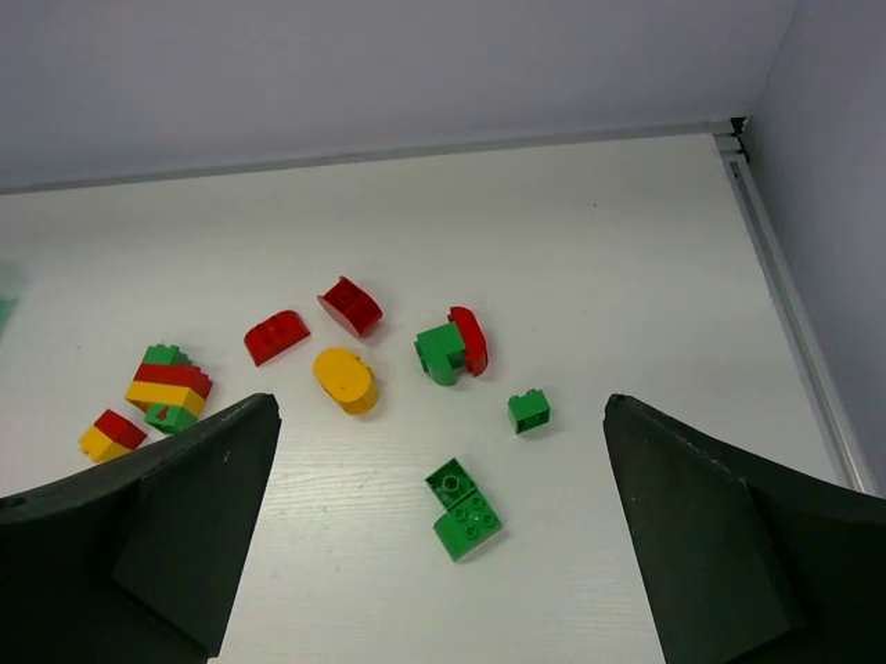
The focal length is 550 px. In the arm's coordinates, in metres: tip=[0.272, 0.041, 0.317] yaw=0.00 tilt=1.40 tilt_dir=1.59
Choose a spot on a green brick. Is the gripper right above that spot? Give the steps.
Green brick: pixel (530, 408)
Spot straight below the gripper: (492, 568)
Offset right in the picture: about 0.038 m
Offset up in the picture: about 0.119 m
Picture right, in the arm's axes = (cos(yaw), sin(yaw)) = (cos(0.00), sin(0.00)) = (1.000, 0.000)
Picture up, in the arm's axes = (-sin(yaw), cos(yaw)) = (0.000, 1.000)
Move = offset right * picture right + offset up * picture up = 0.038 * (1.000, 0.000) + 0.119 * (0.000, 1.000) = (0.038, 0.119) m
Goal = tip + move = (0.272, 0.041) + (0.038, 0.119) = (0.310, 0.160) m
Length of the move = sqrt(0.038^2 + 0.119^2) = 0.125 m
Lined up (within 0.02 m)? 0.125 >= 0.02, so no
